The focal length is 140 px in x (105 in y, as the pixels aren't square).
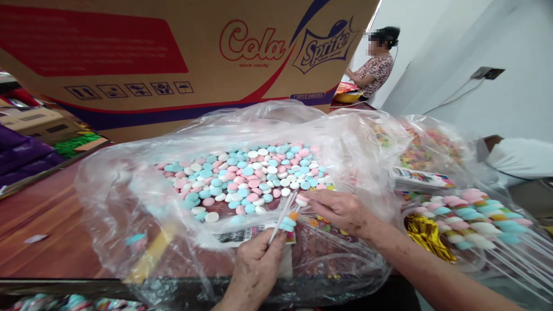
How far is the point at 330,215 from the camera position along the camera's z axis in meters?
0.22

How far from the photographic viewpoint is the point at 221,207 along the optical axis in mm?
323

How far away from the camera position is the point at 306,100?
1.653 ft

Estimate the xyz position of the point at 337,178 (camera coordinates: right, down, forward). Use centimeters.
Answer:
(13.6, 6.6, 30.8)

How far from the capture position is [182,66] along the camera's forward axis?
0.984 ft

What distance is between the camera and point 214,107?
0.40m

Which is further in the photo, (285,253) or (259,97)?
(259,97)

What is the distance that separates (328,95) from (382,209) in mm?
493

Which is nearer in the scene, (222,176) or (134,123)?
(222,176)

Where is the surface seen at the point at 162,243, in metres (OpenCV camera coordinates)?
(-0.194, 0.200, 0.251)

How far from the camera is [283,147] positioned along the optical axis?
1.177ft

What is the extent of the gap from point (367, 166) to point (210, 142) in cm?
31.0

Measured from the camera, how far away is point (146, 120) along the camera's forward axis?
398mm

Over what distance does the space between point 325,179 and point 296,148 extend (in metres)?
0.13

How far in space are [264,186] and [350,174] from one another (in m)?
0.20

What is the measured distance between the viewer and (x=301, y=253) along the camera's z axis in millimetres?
242

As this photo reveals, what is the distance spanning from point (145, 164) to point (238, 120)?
0.26 metres

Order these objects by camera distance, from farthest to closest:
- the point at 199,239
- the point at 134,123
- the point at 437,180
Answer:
1. the point at 134,123
2. the point at 437,180
3. the point at 199,239

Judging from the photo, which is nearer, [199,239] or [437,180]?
[199,239]

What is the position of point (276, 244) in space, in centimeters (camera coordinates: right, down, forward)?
(0.1, 17.7, 21.2)

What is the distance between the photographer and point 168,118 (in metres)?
0.41

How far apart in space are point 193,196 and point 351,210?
30.8cm

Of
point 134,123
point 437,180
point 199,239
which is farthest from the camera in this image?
point 134,123
